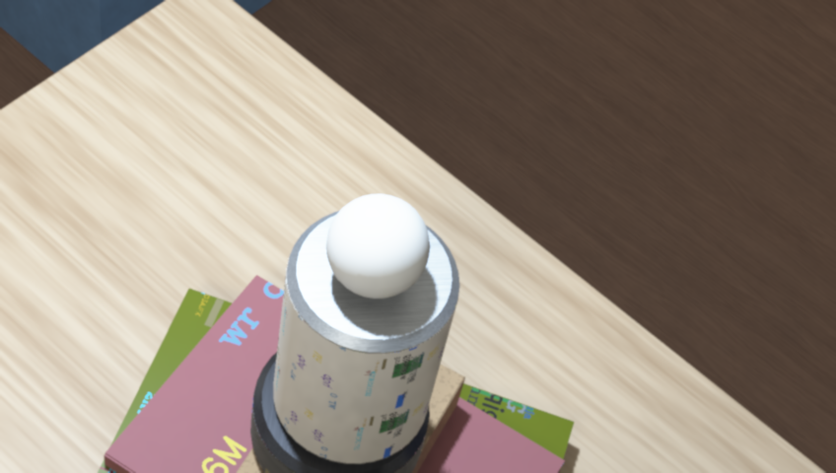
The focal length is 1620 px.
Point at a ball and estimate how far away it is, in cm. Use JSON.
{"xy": [378, 246], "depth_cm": 64.3}
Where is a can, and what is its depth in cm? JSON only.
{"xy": [359, 354], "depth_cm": 66.7}
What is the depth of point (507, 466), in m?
0.836
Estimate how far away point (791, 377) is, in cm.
205.5
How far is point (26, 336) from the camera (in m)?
0.884
